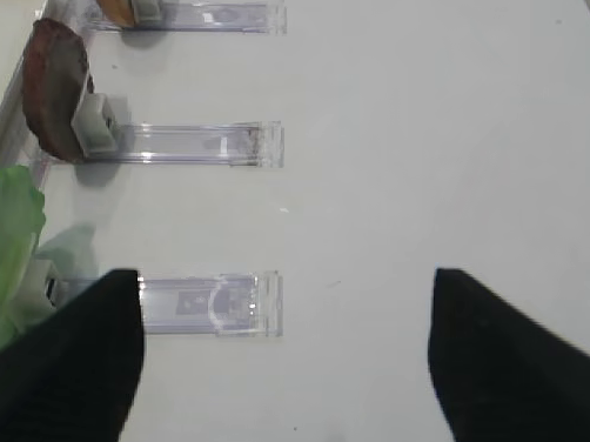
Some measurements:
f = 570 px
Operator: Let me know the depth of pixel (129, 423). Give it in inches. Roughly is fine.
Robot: Approximately 12 inches
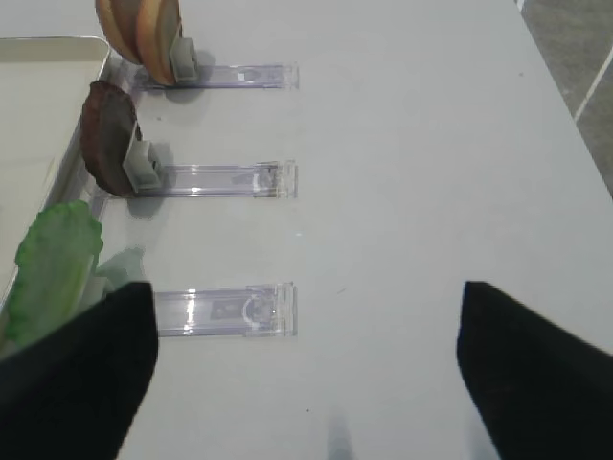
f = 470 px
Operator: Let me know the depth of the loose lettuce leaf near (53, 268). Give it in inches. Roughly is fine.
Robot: Approximately 11 inches
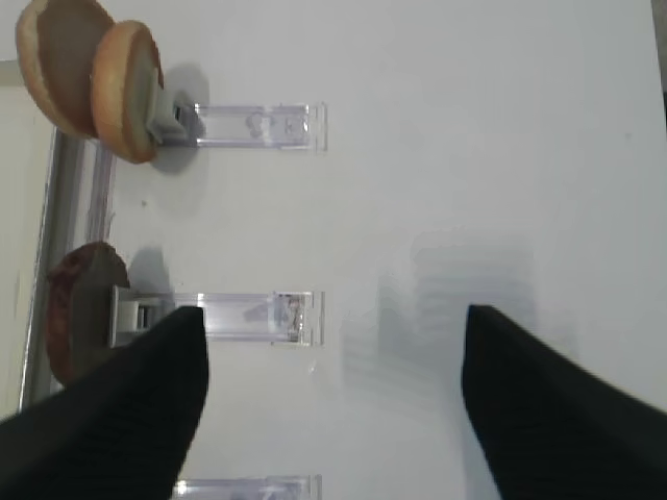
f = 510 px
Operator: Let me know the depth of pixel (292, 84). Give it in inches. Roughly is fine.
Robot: Approximately 16 inches
